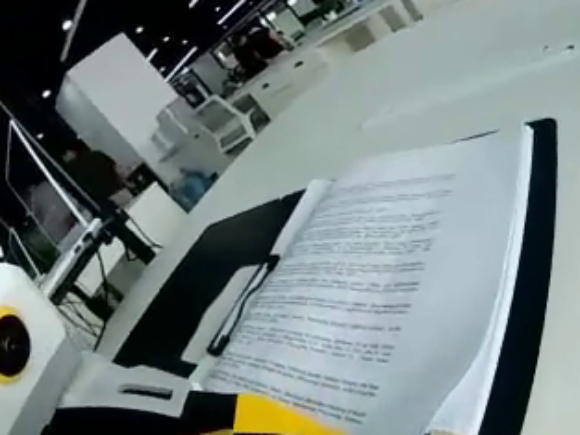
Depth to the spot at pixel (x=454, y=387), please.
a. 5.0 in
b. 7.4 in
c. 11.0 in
a
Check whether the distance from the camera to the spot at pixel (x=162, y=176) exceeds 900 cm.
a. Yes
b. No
b
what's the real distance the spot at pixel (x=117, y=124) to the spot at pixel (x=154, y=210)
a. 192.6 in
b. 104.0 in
b
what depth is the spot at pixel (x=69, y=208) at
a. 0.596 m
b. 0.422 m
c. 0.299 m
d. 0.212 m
a
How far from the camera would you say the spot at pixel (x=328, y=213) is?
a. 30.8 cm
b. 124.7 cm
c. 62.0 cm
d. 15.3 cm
a
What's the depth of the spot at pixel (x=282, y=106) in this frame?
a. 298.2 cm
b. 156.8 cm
a
